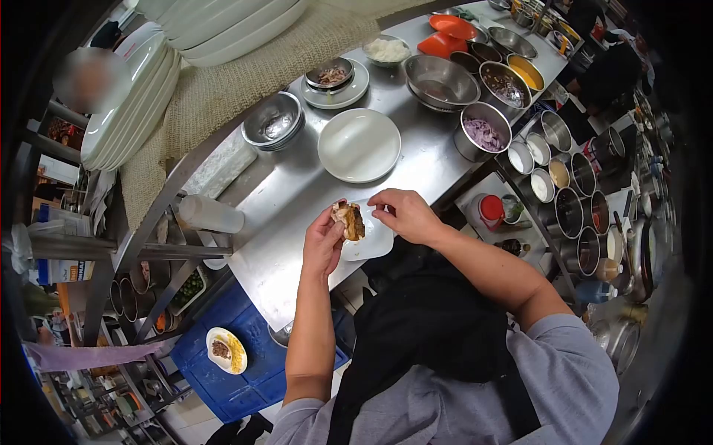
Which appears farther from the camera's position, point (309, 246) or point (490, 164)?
point (490, 164)

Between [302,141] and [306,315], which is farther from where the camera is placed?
[302,141]

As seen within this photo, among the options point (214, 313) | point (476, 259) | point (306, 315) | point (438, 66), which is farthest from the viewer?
point (214, 313)

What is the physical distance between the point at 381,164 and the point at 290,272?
39.1cm

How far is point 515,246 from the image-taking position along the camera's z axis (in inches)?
36.91

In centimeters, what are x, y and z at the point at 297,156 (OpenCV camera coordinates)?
(-16.8, -21.3, 67.2)

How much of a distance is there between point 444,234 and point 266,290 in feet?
1.69

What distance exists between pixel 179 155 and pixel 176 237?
492mm

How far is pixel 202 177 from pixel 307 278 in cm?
59.7

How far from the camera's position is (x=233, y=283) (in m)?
0.92

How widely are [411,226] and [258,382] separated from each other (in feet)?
3.69

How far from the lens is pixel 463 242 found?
1.134 feet

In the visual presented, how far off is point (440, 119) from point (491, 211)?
553 millimetres

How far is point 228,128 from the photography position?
0.25m

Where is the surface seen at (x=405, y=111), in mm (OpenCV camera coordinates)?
(170, -365, 649)

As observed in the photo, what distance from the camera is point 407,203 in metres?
0.35

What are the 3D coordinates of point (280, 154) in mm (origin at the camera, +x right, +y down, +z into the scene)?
(-228, -227, 678)

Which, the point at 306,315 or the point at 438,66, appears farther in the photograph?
the point at 438,66

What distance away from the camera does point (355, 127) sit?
0.59 m

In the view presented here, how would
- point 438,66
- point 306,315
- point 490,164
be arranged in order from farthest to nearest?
point 490,164 > point 438,66 > point 306,315

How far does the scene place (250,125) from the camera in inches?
22.11

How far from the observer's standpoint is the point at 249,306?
915 millimetres

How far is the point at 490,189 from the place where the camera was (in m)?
1.19
